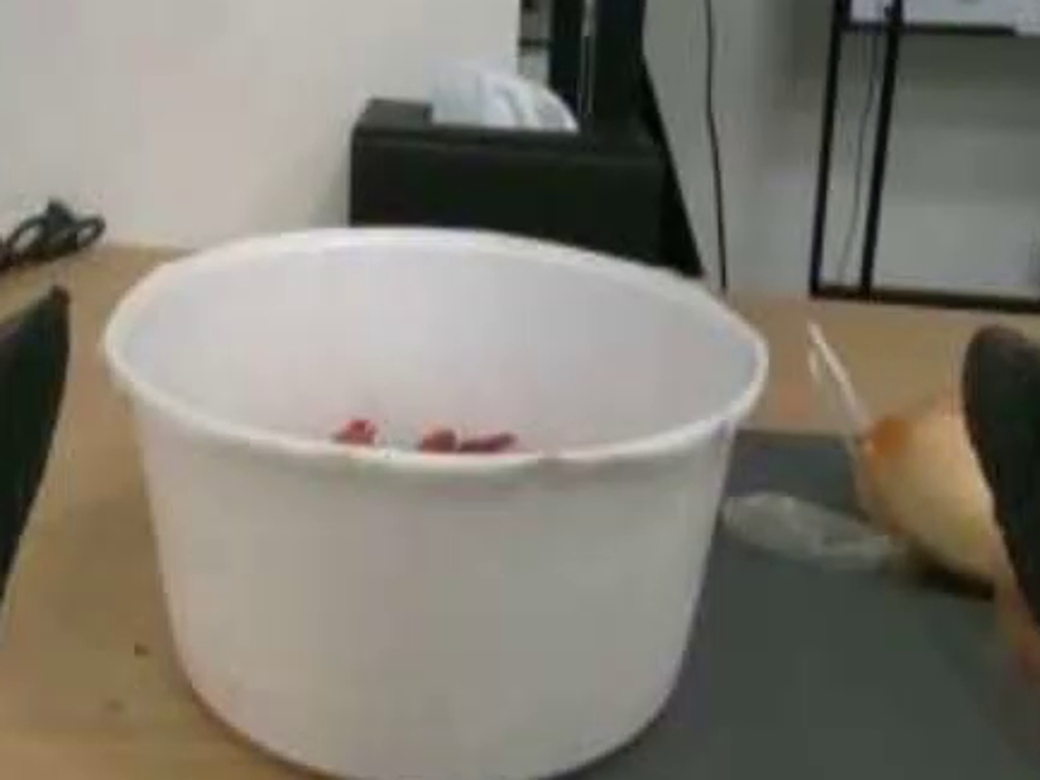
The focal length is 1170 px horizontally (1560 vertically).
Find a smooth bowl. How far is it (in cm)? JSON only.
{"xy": [433, 512], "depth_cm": 32.2}
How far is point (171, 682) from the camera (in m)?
0.41
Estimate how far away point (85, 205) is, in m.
0.89
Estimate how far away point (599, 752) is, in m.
0.38
